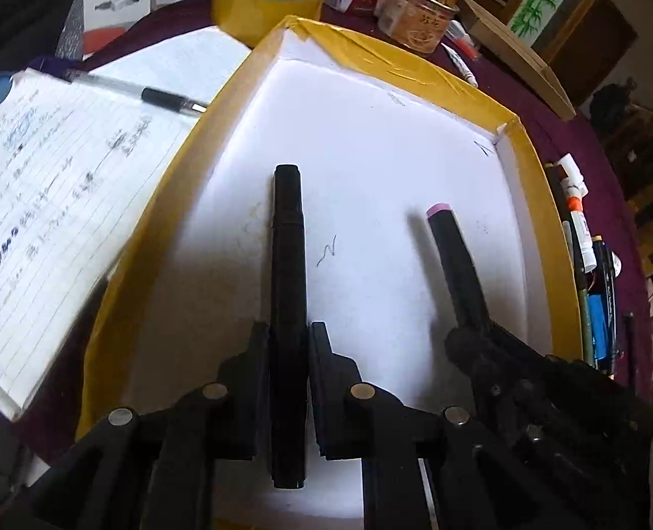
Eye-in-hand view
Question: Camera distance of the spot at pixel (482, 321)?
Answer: Approximately 13.2 centimeters

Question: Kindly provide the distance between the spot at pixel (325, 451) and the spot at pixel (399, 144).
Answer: Approximately 19.6 centimeters

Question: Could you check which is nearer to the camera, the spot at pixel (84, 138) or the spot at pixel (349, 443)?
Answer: The spot at pixel (349, 443)

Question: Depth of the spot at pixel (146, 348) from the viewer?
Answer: Approximately 10.6 centimeters

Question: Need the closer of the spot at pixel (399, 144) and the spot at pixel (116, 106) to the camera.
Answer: The spot at pixel (116, 106)

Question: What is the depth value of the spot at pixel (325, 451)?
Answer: Approximately 6.7 centimeters

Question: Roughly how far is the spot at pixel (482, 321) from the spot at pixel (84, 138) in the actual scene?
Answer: Approximately 23.4 centimeters

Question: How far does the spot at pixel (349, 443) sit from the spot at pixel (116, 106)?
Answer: Approximately 21.2 centimeters

